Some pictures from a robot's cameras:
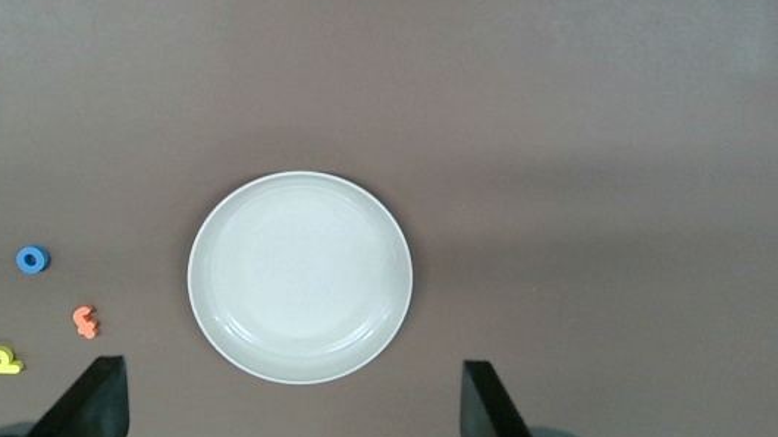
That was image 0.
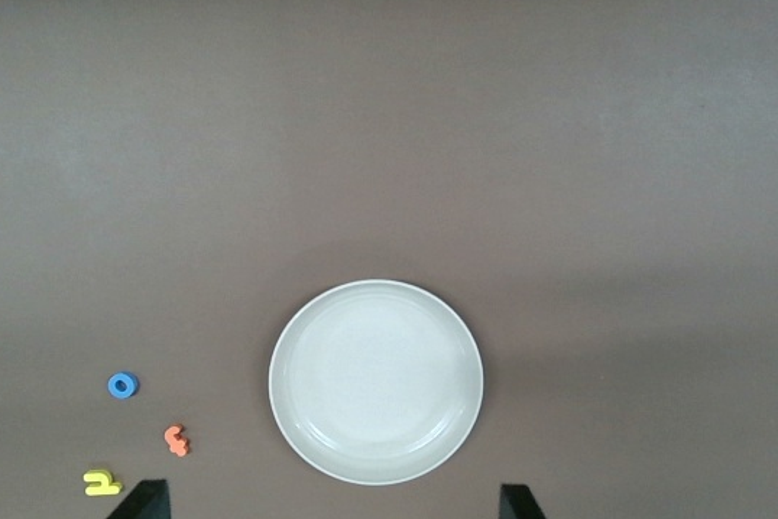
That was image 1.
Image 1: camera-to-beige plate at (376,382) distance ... 53.8 centimetres
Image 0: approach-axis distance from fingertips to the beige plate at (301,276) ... 35.2 centimetres
